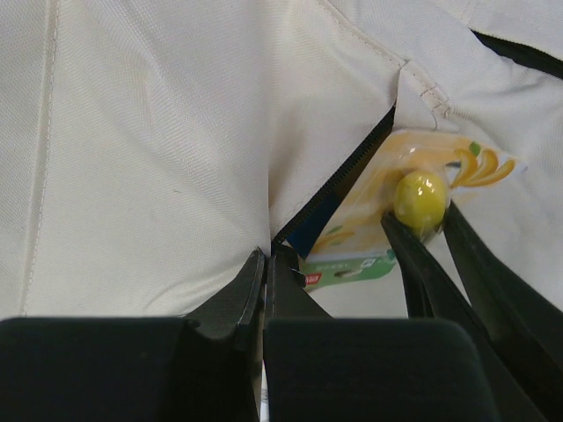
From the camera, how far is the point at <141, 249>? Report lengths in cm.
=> About 19.2cm.
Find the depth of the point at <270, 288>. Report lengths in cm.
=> Roughly 10.1cm.
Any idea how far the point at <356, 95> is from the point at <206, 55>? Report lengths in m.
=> Roughly 0.070m in a straight line.
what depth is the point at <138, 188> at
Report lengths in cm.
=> It's about 17.9cm away.
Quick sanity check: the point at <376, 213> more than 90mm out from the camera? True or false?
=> true
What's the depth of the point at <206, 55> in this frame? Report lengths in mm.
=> The depth is 140mm.
